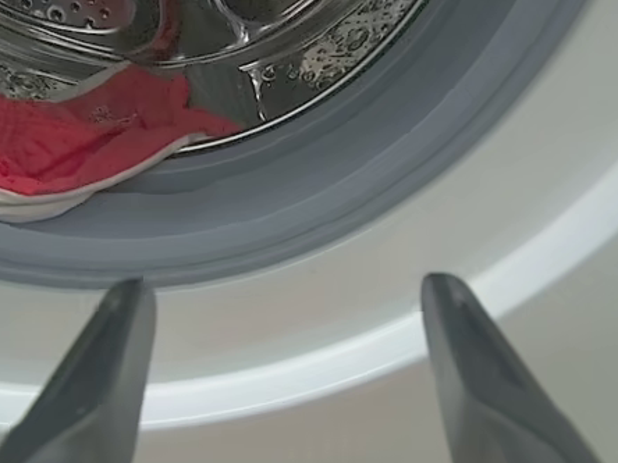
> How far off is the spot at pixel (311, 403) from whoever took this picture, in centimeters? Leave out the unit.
32.5
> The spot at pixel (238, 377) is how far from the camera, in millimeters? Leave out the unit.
323
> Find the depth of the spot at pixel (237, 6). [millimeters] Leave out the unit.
524
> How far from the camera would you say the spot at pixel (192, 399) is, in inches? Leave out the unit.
12.6
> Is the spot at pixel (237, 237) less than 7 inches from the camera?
Nope
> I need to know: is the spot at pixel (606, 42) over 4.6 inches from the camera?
Yep
